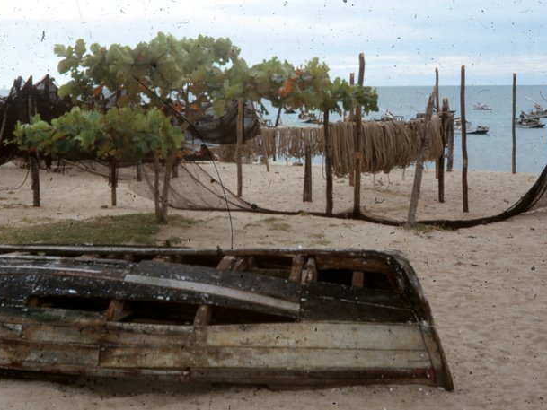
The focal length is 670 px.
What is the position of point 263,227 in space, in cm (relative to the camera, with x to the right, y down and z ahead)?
(-14, 32, 961)

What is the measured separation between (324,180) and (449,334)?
972cm

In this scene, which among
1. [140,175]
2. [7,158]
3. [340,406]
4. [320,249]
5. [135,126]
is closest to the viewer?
[340,406]

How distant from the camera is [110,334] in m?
4.22

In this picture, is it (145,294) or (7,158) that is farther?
(7,158)

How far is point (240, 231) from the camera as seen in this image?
9302 millimetres

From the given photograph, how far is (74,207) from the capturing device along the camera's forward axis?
11429mm

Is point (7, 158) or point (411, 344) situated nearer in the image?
point (411, 344)

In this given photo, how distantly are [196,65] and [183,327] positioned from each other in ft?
17.6

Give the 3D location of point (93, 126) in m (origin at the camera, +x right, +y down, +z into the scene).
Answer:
(-2.19, -0.95, 8.08)

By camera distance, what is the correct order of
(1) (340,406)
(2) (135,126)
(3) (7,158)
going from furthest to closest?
(3) (7,158), (2) (135,126), (1) (340,406)

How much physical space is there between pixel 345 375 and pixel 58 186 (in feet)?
35.9

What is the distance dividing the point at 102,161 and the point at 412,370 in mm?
7570

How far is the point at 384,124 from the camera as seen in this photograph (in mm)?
12698

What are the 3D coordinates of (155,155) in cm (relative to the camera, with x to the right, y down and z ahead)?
(-156, -65, 881)

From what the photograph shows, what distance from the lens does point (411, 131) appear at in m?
12.9

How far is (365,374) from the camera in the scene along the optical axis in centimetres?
404

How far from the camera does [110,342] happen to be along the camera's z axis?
421 cm

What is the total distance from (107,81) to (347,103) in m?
3.23

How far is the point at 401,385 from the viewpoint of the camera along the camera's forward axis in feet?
13.5

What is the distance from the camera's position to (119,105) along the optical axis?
895cm

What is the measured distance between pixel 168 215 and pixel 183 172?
1084mm
